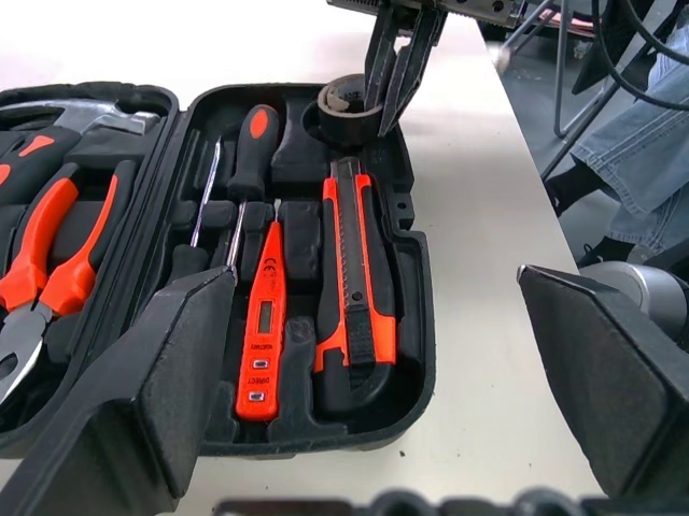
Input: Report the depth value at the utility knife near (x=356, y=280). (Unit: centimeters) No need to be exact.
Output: Roughly 21 centimeters
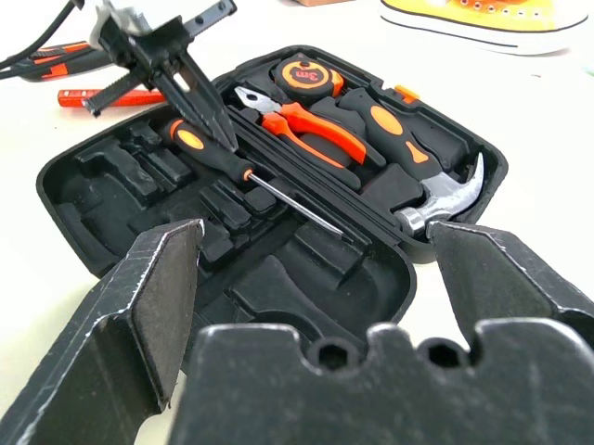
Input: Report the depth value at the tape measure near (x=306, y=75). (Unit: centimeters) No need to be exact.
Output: Roughly 35 centimeters
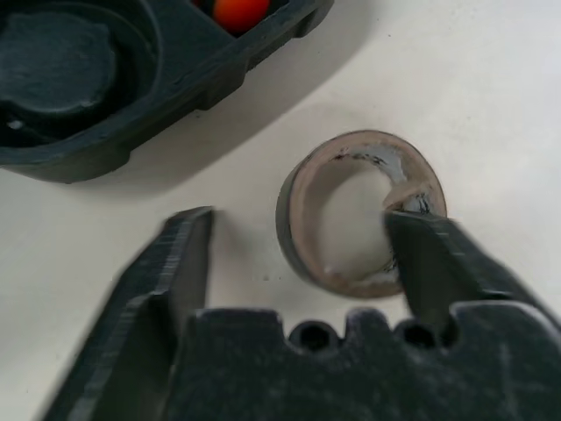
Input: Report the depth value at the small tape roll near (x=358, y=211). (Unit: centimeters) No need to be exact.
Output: Roughly 12 centimeters
